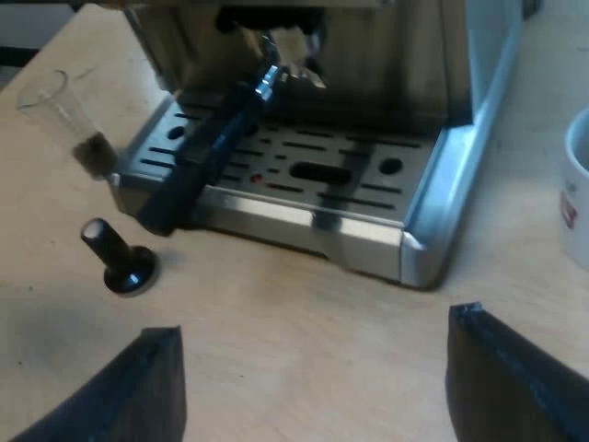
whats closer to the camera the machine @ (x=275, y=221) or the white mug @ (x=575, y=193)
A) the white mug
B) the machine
A
